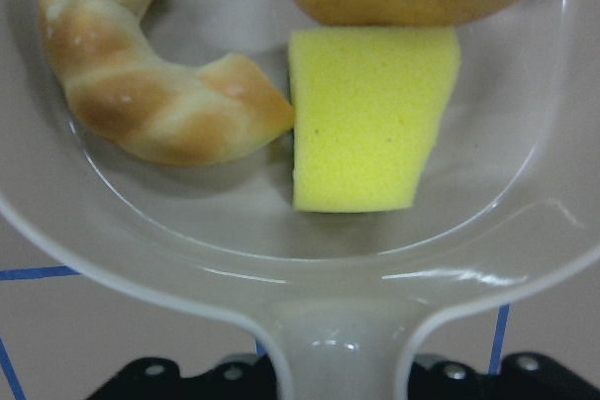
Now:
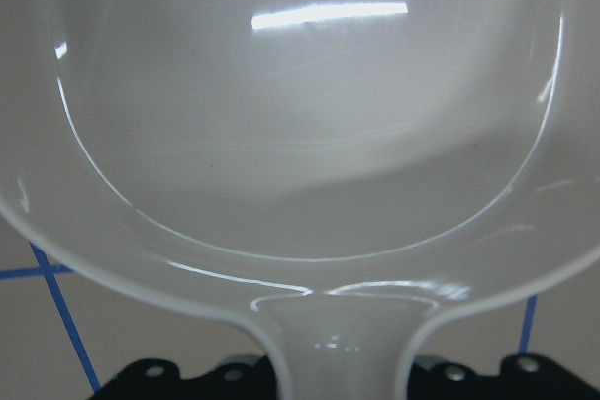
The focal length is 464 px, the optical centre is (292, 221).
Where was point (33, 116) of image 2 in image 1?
out of view
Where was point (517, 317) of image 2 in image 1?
hidden
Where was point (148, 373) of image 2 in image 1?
on the gripper
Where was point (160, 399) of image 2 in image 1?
on the gripper
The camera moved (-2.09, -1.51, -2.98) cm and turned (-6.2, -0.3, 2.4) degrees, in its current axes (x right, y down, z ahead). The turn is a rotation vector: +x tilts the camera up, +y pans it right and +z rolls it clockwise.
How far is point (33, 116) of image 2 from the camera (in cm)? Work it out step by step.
Match in image 1: out of view, so can't triangulate
Estimated depth ≈ 16.4 cm
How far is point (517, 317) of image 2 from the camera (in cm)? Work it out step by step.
Match in image 1: hidden, so can't triangulate
Estimated depth ≈ 44.1 cm
